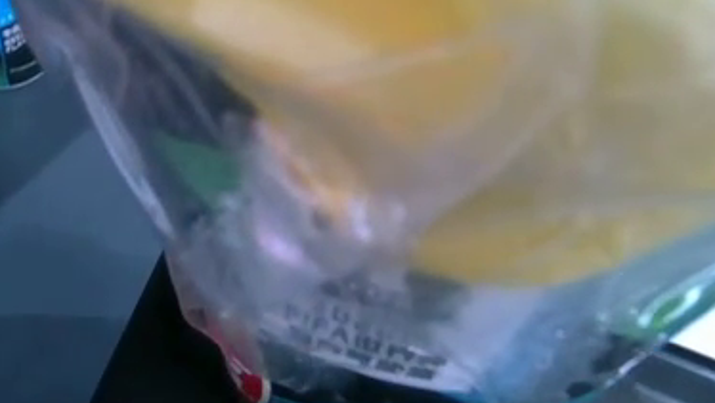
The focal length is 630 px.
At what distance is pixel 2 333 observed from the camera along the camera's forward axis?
0.801ft

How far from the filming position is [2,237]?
0.884 feet

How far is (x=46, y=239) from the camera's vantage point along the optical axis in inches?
10.87

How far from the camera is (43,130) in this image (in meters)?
0.31

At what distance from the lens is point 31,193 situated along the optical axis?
288 mm

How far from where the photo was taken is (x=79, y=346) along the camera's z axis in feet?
0.82

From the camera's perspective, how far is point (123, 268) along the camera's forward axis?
0.28 m

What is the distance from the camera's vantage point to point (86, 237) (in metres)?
0.28
